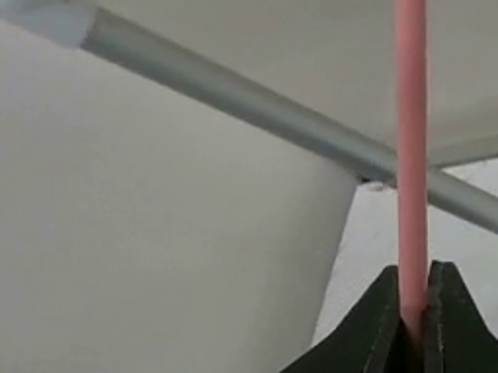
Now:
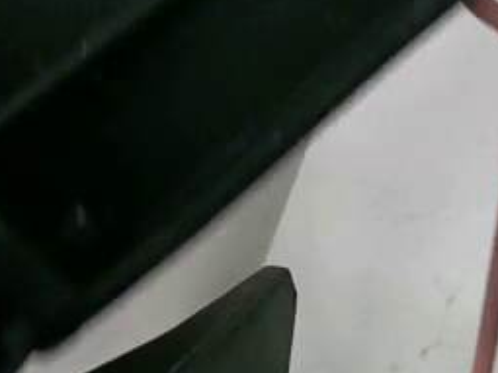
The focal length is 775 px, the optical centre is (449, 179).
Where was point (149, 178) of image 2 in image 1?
moved
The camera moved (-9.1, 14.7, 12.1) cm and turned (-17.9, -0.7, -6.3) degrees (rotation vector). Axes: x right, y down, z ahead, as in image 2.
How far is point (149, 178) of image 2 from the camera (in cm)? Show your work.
Same point in image 1: it moved, so can't triangulate
Depth ≈ 9.1 cm
